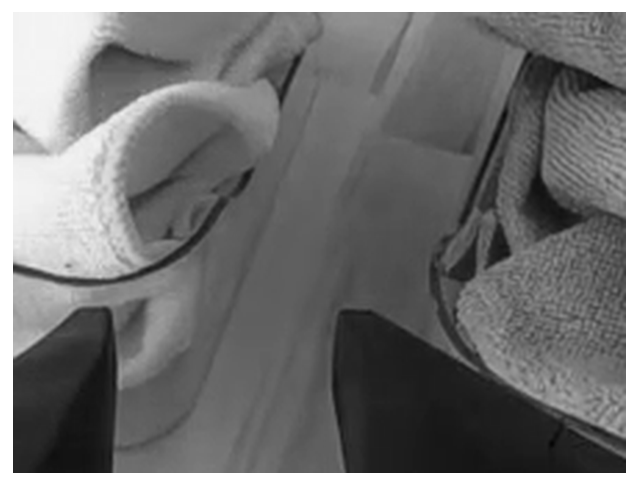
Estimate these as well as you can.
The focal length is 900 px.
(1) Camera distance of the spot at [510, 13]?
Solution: about 9.7 inches
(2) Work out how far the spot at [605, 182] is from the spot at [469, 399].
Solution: about 6.3 inches
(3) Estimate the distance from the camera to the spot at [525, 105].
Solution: about 10.5 inches
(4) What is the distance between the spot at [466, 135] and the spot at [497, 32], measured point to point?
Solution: about 5.4 inches
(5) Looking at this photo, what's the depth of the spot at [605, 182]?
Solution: about 9.1 inches
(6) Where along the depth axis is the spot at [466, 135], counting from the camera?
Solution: about 15.2 inches
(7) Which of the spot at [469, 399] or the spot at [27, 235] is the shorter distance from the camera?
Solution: the spot at [469, 399]
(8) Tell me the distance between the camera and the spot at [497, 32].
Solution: about 9.9 inches
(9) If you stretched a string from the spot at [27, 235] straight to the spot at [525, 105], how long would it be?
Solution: about 5.8 inches
